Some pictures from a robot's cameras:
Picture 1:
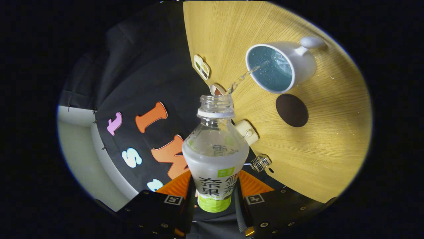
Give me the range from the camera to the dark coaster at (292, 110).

The depth is 0.233 metres.

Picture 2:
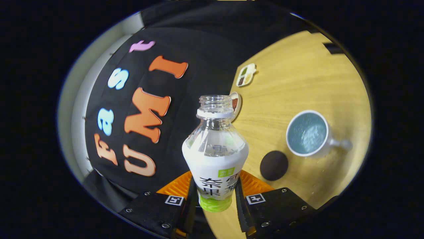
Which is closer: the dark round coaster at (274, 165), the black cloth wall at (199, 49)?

The dark round coaster is closer.

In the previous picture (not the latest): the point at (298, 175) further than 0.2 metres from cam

yes

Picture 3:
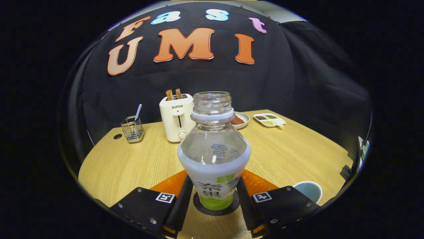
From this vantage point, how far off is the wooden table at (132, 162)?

0.232 metres or so.

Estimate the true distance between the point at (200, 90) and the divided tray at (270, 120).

They're about 0.425 metres apart.

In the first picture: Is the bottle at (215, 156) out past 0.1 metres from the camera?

no

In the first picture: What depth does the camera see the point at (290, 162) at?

The camera is 0.355 metres from the point at (290, 162).

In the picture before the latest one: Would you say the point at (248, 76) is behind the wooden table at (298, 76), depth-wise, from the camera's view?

yes

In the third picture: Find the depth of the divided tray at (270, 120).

About 0.524 metres.

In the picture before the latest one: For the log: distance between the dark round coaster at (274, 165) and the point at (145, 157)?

The distance is about 0.774 metres.

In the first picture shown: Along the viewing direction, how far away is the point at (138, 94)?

0.737 metres or so.

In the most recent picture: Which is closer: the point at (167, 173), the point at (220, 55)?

It's the point at (167, 173).

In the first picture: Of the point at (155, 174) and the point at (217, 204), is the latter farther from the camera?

no

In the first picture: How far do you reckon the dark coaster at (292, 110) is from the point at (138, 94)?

Looks like 1.030 metres.

